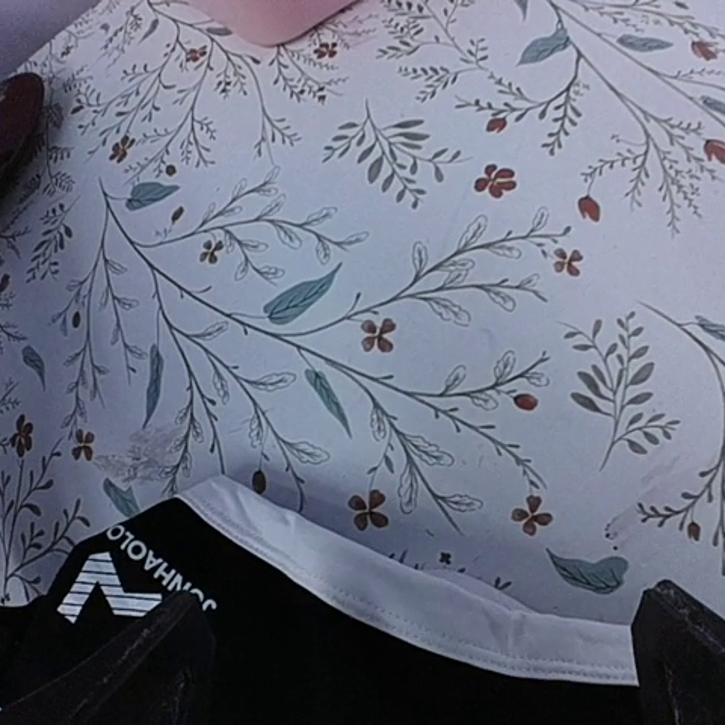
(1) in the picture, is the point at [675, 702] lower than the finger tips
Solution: yes
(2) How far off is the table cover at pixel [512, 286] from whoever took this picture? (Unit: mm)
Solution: ~185 millimeters
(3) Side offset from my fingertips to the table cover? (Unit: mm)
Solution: 34 millimeters right
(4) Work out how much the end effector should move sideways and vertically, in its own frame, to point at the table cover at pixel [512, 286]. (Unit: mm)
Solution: 34 millimeters right, 33 millimeters up
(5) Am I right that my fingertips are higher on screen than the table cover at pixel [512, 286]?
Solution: no
